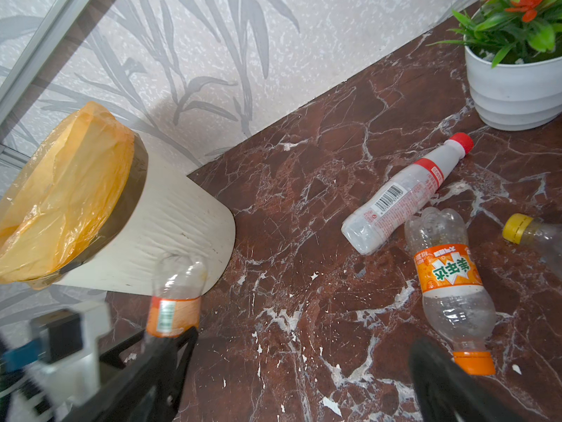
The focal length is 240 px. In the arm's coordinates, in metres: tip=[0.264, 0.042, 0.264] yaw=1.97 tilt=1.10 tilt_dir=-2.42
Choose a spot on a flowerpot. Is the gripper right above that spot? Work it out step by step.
Flowerpot: pixel (521, 95)
Spot straight below the gripper: (403, 360)
Error right in the image: about 0.186 m
Error up in the image: about 0.230 m
Image right, in the arm's axes = (cos(yaw), sin(yaw)) = (cos(1.97), sin(1.97)) = (-0.389, 0.921)
Image up, in the arm's axes = (-sin(yaw), cos(yaw)) = (-0.921, -0.389)
Move = error right * image right + error up * image up = 0.186 * (-0.389, 0.921) + 0.230 * (-0.921, -0.389) = (-0.284, 0.082) m
New position = tip + move = (0.264, 0.042) + (-0.284, 0.082) = (-0.020, 0.124) m
Length of the move = sqrt((-0.284)^2 + 0.082^2) = 0.296 m
Lined up (within 0.02 m)? 0.296 >= 0.02, so no
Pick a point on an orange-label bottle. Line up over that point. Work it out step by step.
Orange-label bottle: pixel (446, 267)
Spot straight below the gripper: (403, 360)
Error right in the image: about 0.069 m
Error up in the image: about 0.076 m
Image right, in the arm's axes = (cos(yaw), sin(yaw)) = (cos(1.97), sin(1.97)) = (-0.389, 0.921)
Image up, in the arm's axes = (-sin(yaw), cos(yaw)) = (-0.921, -0.389)
Move = error right * image right + error up * image up = 0.069 * (-0.389, 0.921) + 0.076 * (-0.921, -0.389) = (-0.097, 0.034) m
New position = tip + move = (0.264, 0.042) + (-0.097, 0.034) = (0.167, 0.076) m
Length of the move = sqrt((-0.097)^2 + 0.034^2) = 0.103 m
Lined up before moving (within 0.02 m)? 0.103 >= 0.02, so no
